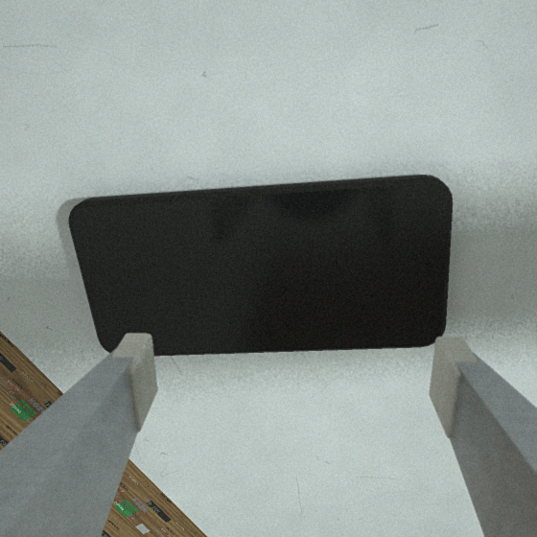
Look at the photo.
Would the gripper have to move left or right to meet the spot at (378, 526)?
=> right
Which is closest to the gripper fingers — the spot at (463, 42) or the phone at (269, 266)?
=> phone at (269, 266)
Relative to the claw's center line in the wrist camera, how far up or down is the spot at (378, 526), in centimeters? A rough figure will do.
=> down by 14
Under 10 cm from my fingertips to the spot at (512, 48)?
=> no
